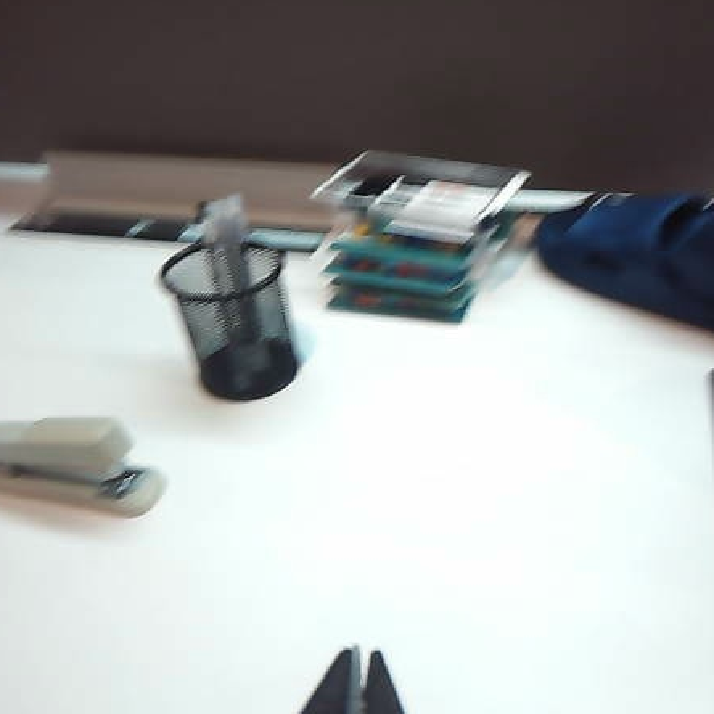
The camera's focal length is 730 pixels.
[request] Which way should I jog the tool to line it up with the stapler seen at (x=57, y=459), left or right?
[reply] Left.
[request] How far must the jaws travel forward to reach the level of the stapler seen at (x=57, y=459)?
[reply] About 12.0 inches.
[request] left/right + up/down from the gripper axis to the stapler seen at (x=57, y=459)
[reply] 9.3 inches left, 8.2 inches down.
